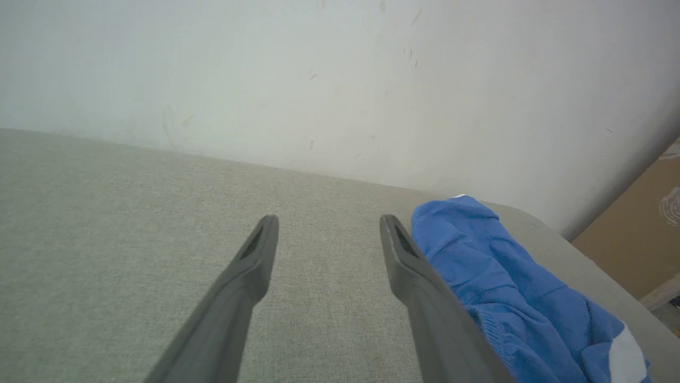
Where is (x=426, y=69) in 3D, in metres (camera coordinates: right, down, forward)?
(0.173, -0.223, 0.494)

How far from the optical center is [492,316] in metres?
0.199

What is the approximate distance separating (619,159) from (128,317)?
1215 mm

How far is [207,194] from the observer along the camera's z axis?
0.936ft

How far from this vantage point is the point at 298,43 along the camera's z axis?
0.428 m

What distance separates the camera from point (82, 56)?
0.376 metres

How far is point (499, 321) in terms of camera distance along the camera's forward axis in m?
0.199

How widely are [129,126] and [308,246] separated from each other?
0.420 meters

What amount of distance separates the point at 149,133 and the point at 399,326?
1.667ft

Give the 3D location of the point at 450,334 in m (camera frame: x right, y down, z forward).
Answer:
(0.026, 0.033, 0.058)

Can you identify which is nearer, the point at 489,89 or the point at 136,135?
the point at 136,135

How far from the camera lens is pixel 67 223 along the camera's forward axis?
0.666ft

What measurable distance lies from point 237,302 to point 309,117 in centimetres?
46.8

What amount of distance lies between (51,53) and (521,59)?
32.45 inches

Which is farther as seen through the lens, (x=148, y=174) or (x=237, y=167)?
(x=237, y=167)

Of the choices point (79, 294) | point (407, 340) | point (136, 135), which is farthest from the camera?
point (136, 135)

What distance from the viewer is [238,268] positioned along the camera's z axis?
3.07 inches

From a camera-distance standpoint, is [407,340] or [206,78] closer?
[407,340]

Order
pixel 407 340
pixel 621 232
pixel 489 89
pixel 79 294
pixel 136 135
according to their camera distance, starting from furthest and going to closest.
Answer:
pixel 621 232
pixel 489 89
pixel 136 135
pixel 407 340
pixel 79 294

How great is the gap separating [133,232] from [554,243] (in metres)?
0.634

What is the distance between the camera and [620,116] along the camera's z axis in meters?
0.665

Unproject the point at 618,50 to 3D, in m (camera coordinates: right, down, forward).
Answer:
(0.648, -0.313, 0.548)

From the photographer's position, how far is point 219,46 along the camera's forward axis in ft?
1.341
